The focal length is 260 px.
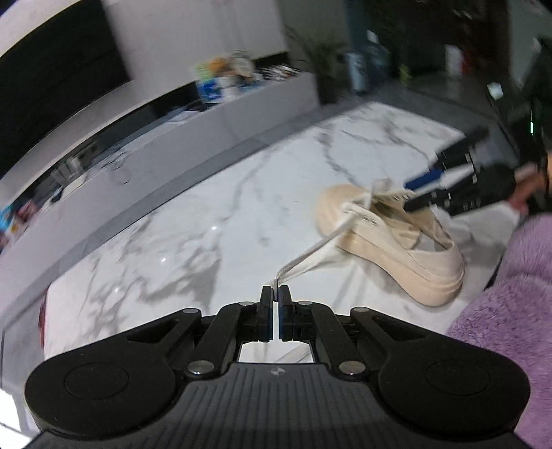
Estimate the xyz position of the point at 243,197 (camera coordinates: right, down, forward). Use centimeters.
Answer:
(-6.9, -7.1, 52.7)

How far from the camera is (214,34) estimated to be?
1.345 m

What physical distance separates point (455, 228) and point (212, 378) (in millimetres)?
437

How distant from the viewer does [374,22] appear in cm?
184.7

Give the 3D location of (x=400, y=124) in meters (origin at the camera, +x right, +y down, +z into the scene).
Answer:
(0.355, -0.305, 0.633)

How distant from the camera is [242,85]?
1561 mm

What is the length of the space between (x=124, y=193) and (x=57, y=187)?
537mm

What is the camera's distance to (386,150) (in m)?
0.548

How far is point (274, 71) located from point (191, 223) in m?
1.637

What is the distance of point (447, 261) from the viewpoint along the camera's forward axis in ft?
0.786

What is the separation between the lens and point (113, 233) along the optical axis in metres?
1.272

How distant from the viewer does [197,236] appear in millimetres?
473

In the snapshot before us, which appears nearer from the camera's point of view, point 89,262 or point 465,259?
point 465,259

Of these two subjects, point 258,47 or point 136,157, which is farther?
point 258,47

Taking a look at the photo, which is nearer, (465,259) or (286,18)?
(465,259)

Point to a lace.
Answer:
(310, 250)

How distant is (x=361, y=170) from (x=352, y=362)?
1.651 ft

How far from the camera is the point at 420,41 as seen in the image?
1950mm
